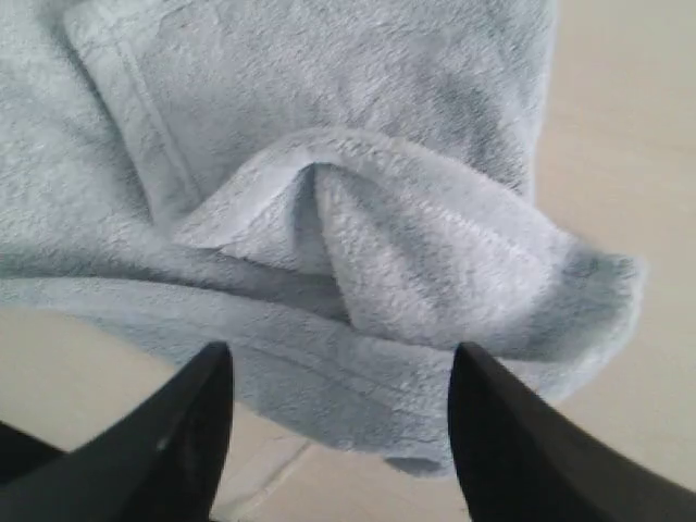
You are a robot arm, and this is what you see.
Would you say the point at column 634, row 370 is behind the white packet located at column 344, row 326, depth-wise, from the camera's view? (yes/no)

I can't find the white packet in this picture.

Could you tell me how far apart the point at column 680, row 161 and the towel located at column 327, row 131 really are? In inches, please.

Roughly 6.1 inches.

